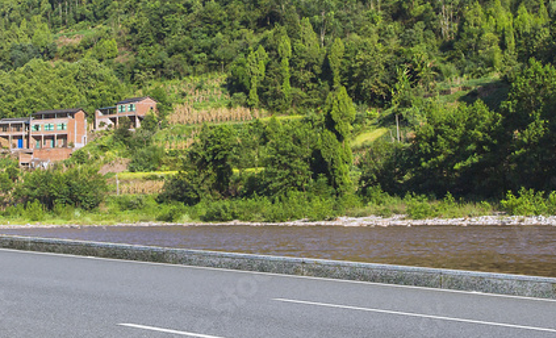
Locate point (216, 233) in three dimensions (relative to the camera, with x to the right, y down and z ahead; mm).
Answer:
(-3476, 3584, 47697)

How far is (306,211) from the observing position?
5491 centimetres

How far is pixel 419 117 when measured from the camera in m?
77.5

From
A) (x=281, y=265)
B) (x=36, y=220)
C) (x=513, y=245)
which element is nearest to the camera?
(x=281, y=265)

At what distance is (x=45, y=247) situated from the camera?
19454 millimetres

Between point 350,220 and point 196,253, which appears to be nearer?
point 196,253

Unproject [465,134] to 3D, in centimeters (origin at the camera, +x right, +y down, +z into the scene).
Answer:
(1225, -226, 5503)

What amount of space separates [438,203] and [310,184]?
10.2m

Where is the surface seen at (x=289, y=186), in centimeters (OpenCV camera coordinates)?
(82, 116, 5928)

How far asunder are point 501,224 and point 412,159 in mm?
15884

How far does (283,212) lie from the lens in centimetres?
5490

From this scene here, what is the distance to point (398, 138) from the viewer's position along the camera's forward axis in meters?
73.1

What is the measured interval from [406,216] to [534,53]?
32.5 meters

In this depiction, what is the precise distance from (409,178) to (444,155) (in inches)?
143

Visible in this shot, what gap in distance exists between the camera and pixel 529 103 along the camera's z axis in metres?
54.8

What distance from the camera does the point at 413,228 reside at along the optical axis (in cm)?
4448

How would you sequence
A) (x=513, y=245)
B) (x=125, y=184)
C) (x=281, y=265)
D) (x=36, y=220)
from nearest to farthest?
(x=281, y=265), (x=513, y=245), (x=36, y=220), (x=125, y=184)

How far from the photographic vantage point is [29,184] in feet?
225

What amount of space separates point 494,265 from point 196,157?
1582 inches

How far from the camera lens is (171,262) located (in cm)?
1704

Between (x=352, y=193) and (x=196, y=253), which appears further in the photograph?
(x=352, y=193)

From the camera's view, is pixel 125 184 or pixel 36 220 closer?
pixel 36 220

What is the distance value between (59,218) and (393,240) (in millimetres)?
31961
